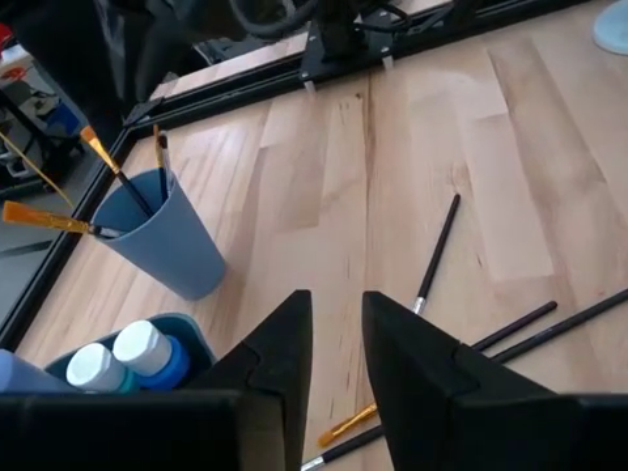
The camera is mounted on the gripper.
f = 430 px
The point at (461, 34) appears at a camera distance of 519 mm.
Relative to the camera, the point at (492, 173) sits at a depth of 368 mm.
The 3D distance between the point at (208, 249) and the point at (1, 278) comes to 2553 mm.
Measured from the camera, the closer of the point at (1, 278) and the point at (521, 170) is the point at (521, 170).
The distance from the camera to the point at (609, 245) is 288 mm.
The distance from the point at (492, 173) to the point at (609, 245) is 109 mm.
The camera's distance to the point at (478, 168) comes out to 377 mm.
